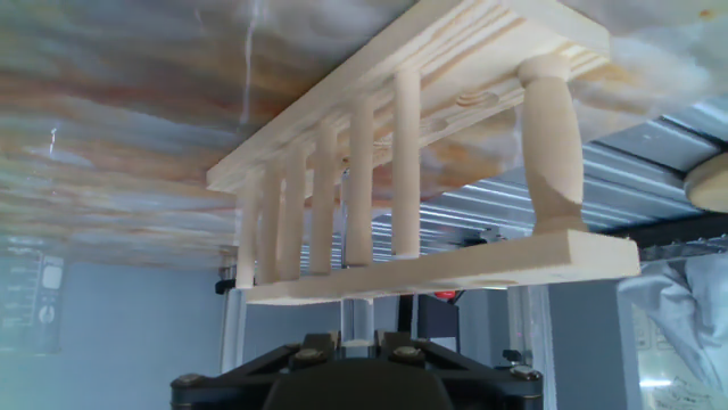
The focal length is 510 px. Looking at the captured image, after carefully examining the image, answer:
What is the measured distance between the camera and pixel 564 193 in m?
0.162

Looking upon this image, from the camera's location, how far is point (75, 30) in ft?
0.583

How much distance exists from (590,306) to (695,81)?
159.3 cm

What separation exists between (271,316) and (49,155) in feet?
2.583

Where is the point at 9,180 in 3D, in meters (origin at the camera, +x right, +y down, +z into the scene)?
(-0.246, -0.013, 0.354)

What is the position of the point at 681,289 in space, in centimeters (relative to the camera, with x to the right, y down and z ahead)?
(64.8, 18.5, 106.5)

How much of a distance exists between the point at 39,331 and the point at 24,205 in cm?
16.7

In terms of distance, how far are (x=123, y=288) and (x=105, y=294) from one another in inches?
1.16

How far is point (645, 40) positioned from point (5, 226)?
55.3cm

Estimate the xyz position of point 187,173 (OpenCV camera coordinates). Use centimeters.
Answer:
(-11.8, -1.7, 33.6)

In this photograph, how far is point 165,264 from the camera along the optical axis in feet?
2.542

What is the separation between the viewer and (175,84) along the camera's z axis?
0.217 metres

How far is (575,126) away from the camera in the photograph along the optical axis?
17.2 cm

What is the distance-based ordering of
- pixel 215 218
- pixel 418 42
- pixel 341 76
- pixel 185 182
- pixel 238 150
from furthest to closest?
pixel 215 218, pixel 185 182, pixel 238 150, pixel 341 76, pixel 418 42

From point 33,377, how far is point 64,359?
4.8cm

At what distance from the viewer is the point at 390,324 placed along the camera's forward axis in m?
1.091

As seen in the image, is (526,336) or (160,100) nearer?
(160,100)

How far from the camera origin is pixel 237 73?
20.7cm

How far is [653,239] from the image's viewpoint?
482 millimetres

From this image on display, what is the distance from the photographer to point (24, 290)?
51.6cm

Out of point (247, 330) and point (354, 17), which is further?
point (247, 330)

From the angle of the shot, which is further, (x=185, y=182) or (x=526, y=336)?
(x=526, y=336)

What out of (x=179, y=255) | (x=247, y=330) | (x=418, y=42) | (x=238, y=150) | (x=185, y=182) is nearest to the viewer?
(x=418, y=42)
